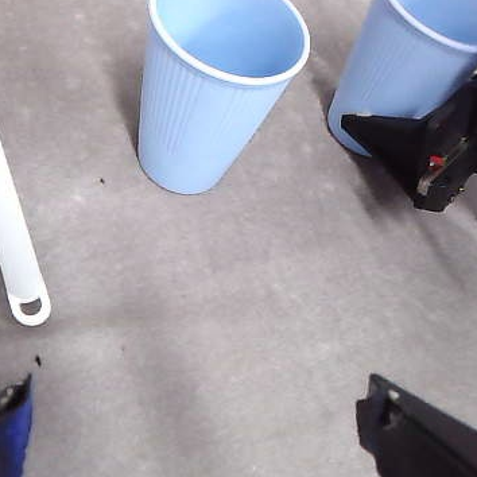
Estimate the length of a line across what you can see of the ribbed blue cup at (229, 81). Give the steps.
True size ≈ 7.4 cm
Edges: (143, 74), (286, 86)
Size in pixels = √((286 − 143)² + (86 − 74)²) = 144 px
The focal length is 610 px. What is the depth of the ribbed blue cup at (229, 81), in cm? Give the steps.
Depth = focal length × true size / size in pixels = 610 × 7.4 / 144 = 31.3 cm
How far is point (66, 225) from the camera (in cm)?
34.5
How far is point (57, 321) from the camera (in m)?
0.32
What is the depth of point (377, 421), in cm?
12.3
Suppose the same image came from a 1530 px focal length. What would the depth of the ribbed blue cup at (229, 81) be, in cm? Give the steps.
Depth = focal length × true size / size in pixels = 1530 × 7.4 / 144 = 78.6 cm
